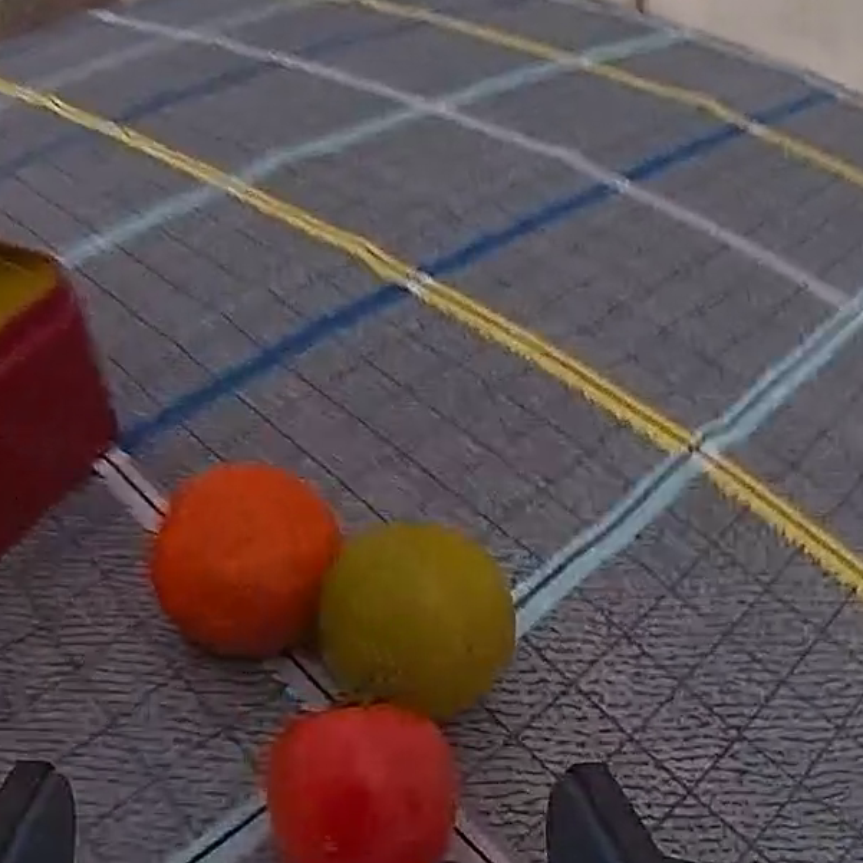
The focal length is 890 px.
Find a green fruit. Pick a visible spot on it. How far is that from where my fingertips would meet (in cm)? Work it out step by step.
Where the fingertips would meet: at (315, 791), depth ≈ 12.9 cm
Green fruit: at (415, 616), depth ≈ 15.0 cm
Forward = object depth − fingertip depth = 15.0 − 12.9 = 2.1 cm
Right of the fingertips ≈ 1.7 cm
Down from the fingertips ≈ -2.5 cm
Total distance = √(forward² + right² + down²) = √(2.1² + 1.7² + (-2.5)²) = 3.7 cm
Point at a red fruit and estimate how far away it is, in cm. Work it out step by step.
Pixel: (361, 801)
Edge pixels: (267, 809), (457, 809)
Size in pixels = 457 − 267 = 190 px
Real size ≈ 3.0 cm
Depth = focal length × real size ÷ size in pixels = 890 × 3.0 ÷ 190 = 14.1 cm
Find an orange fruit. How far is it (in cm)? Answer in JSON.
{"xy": [243, 573], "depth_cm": 16.2}
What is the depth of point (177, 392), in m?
0.24
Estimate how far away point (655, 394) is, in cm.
22.1
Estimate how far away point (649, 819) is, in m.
0.15
